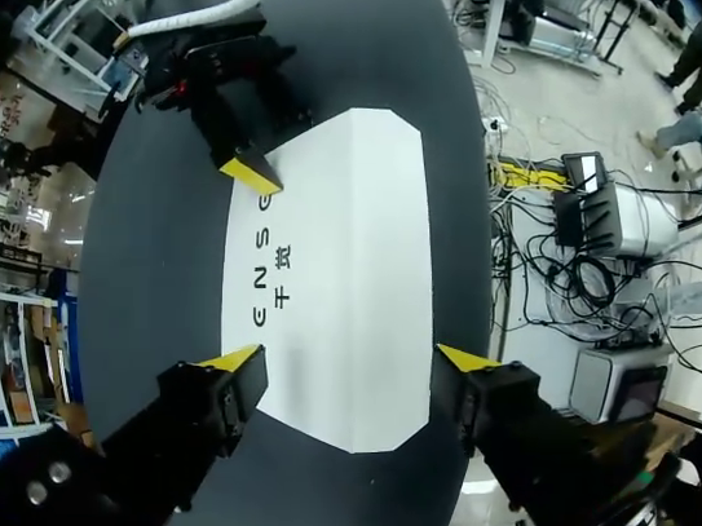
farther from camera: pixel column 241, row 185 or the box near column 336, row 286?
=> pixel column 241, row 185
Tell me: pixel column 375, row 83 or pixel column 528, row 188, which is nearer the camera?
=> pixel column 375, row 83
Can you tell me whether pixel column 531, row 344 or pixel column 416, row 387 is closer to the camera?
=> pixel column 416, row 387
Taking depth into account, what's the distance between the box near column 336, row 286 and pixel column 531, row 344? Give it in cm. Leave out the unit.
=> 91.5
Distance of pixel column 188, row 63 from the lens? Give it in cm. Leave out the unit.
=> 10.4
Pixel column 508, row 380 — depth? Give it in cm. Leave out the unit.
=> 6.8
